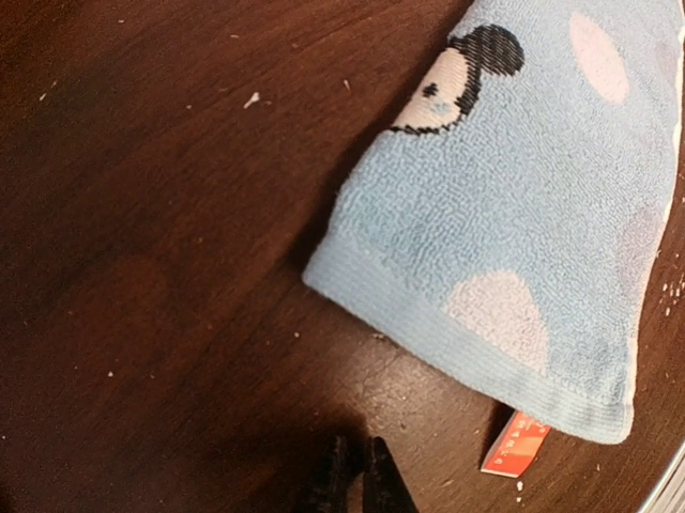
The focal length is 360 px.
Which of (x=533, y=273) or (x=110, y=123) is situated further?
(x=533, y=273)

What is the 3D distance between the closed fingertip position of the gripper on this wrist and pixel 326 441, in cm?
0.9

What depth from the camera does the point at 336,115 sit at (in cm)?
9.5

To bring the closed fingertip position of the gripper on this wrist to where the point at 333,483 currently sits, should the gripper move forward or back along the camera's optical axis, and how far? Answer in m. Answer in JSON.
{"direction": "back", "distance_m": 0.022}

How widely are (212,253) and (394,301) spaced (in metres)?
0.049

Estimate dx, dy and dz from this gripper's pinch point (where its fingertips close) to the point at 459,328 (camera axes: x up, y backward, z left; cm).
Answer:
(3.6, -0.4, -2.9)

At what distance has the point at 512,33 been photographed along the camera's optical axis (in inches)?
4.13

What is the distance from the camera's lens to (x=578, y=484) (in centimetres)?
11.9

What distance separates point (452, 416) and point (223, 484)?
0.238ft

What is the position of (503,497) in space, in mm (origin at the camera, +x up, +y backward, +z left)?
(-87, -109, -58)

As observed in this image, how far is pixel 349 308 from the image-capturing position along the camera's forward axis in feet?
0.292

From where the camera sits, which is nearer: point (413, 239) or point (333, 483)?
point (333, 483)

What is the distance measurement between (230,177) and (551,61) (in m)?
0.124

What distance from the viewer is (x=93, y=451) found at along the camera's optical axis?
0.258 ft

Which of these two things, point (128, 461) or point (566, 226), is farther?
point (566, 226)

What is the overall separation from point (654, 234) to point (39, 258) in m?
0.226

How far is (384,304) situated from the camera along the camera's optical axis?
0.092 metres

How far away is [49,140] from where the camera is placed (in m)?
0.076

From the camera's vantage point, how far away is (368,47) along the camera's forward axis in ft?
0.320

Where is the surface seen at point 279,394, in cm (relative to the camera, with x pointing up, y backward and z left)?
(-3.4, -9.2, 1.9)

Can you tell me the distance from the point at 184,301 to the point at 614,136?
0.548 ft

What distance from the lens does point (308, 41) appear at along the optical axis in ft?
0.306

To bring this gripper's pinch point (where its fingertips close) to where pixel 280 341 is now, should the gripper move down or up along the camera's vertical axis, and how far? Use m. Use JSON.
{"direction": "up", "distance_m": 0.034}

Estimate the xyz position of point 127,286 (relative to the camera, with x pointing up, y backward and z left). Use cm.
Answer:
(-0.5, -8.3, 5.9)
